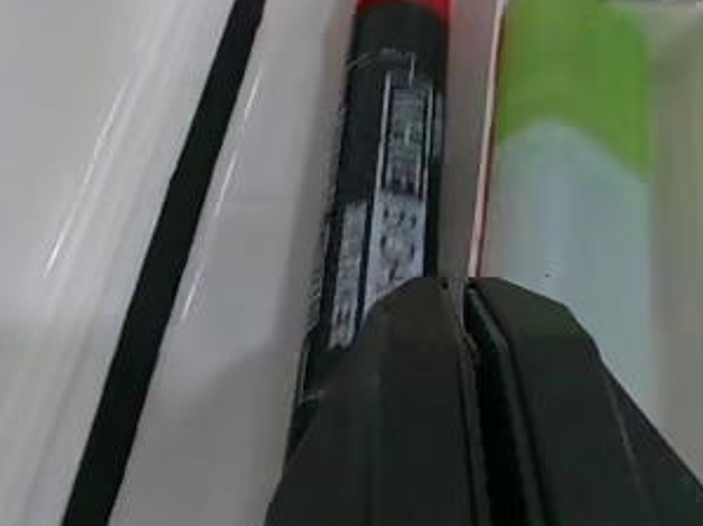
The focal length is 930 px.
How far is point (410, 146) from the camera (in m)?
0.137
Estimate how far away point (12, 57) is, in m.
0.126
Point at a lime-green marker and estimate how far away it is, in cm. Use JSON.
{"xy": [570, 170], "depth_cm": 12.6}
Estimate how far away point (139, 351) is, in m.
0.131
